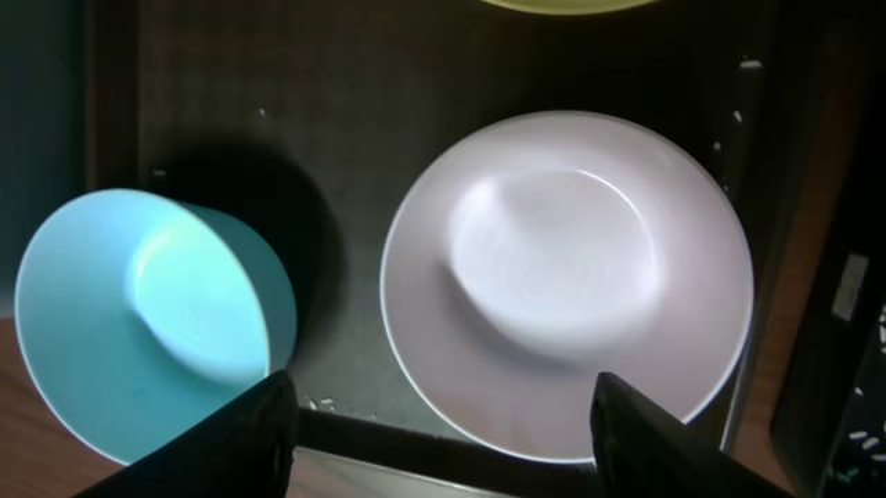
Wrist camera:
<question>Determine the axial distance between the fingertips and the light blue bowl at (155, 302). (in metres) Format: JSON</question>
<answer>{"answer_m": 0.125}</answer>
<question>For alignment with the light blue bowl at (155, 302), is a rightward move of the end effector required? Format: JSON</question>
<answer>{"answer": false}</answer>
